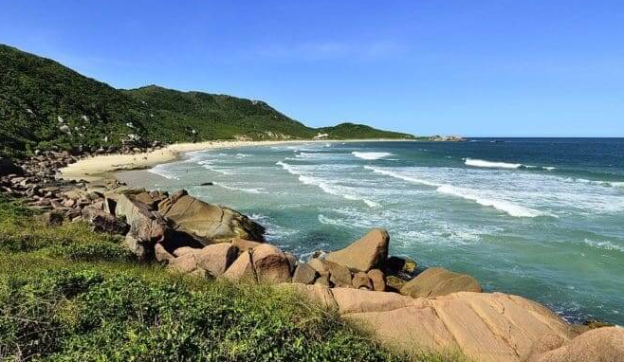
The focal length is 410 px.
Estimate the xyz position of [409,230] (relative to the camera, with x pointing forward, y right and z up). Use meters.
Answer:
(21.97, 5.14, -2.66)

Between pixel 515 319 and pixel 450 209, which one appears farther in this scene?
pixel 450 209

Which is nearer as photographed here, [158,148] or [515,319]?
[515,319]

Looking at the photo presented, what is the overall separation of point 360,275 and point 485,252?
738cm

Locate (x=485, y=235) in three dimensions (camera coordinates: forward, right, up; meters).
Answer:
(20.98, 8.70, -2.77)

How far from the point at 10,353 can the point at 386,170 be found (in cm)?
4997

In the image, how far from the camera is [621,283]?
15.2 metres

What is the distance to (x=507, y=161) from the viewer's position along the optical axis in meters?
73.7

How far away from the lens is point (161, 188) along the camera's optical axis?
34161 mm

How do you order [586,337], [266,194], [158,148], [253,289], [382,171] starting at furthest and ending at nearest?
[158,148], [382,171], [266,194], [253,289], [586,337]

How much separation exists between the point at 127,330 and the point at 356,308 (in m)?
5.20

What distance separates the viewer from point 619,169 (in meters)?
56.8

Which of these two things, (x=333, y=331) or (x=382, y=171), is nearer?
(x=333, y=331)

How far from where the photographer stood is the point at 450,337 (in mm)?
8856

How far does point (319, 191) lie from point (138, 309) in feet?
90.7

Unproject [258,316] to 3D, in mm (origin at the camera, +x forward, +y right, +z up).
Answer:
(6899, -912, -2312)

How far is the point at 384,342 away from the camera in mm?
7839

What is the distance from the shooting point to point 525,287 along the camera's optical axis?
14.8m

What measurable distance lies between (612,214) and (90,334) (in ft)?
96.6

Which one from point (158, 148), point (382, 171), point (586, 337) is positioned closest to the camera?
point (586, 337)

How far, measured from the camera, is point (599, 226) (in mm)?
22983

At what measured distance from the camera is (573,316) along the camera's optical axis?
1281cm

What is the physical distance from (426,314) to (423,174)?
4053cm
